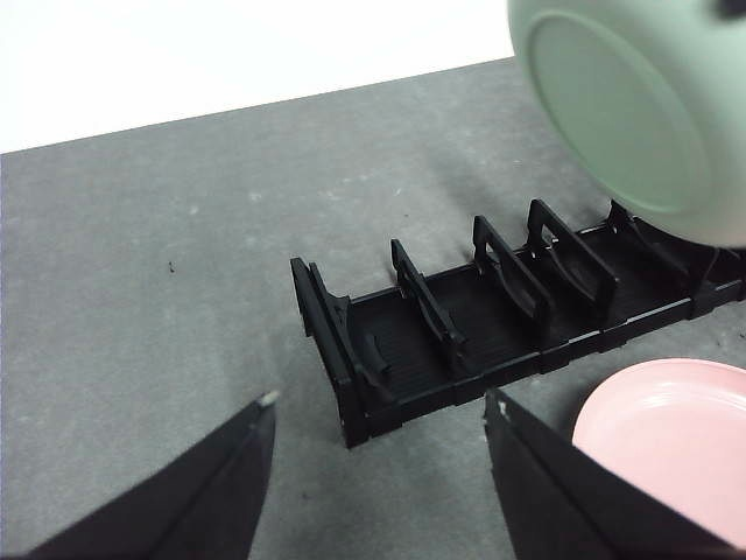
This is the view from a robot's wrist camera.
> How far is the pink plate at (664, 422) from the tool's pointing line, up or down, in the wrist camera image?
You need 15.0 cm down.
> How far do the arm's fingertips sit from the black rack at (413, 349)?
Around 29.8 cm, I'd say.
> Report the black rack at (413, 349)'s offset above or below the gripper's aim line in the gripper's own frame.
Shift 12.7 cm down.
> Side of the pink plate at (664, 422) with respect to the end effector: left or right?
Easy: right.
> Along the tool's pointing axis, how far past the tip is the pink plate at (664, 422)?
20.5 cm along the approach axis.
